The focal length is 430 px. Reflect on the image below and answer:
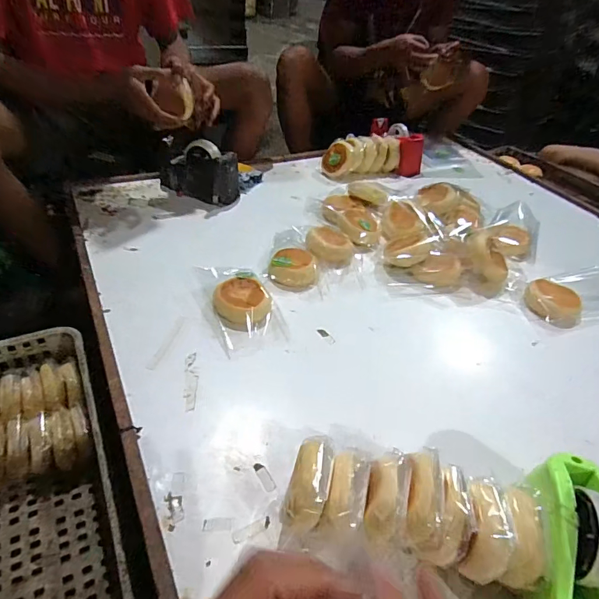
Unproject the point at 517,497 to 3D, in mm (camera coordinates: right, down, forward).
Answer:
(223, 203, 441)

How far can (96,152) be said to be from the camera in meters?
1.181

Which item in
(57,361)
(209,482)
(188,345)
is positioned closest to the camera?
(209,482)

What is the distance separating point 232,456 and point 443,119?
152.6 cm

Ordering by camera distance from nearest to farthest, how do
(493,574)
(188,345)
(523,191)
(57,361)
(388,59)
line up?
1. (493,574)
2. (188,345)
3. (57,361)
4. (523,191)
5. (388,59)

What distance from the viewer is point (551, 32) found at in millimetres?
1750

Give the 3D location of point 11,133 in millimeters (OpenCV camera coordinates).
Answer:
(-559, -322, 835)

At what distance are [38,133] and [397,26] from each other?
4.043 feet

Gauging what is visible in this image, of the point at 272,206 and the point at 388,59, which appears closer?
the point at 272,206

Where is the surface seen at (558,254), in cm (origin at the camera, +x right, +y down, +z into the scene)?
(59.0, -10.2, 97.9)

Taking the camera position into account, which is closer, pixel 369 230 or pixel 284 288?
pixel 284 288

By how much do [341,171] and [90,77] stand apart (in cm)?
67.3

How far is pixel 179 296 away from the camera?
747 mm

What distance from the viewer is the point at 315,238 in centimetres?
85.7

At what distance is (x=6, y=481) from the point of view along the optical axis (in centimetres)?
73.1

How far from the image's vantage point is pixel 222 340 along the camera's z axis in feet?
2.190

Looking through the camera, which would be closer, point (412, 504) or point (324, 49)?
point (412, 504)

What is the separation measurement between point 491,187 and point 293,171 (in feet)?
1.833

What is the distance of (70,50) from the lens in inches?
39.52

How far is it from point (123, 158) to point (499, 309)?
106.0 cm

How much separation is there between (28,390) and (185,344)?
0.359 meters

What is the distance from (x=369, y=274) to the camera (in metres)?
0.830

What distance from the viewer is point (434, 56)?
1.275 metres
